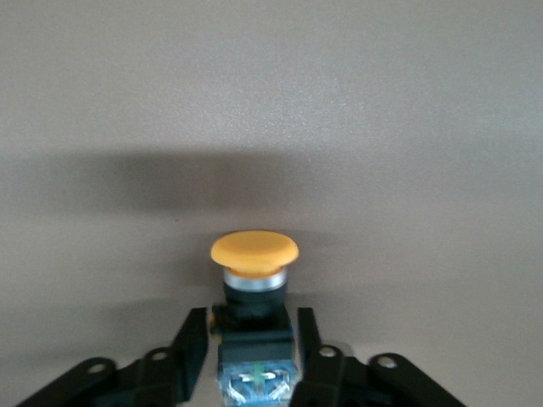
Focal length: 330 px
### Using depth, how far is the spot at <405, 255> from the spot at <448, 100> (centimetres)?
Roughly 7.6 cm.

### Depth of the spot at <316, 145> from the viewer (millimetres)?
Roughly 150 mm.

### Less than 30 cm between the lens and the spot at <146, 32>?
Yes.

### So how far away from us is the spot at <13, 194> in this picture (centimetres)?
Roughly 14.3 cm.

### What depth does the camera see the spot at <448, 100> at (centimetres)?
Roughly 15.2 cm.

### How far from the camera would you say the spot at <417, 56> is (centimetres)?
Roughly 14.7 cm.

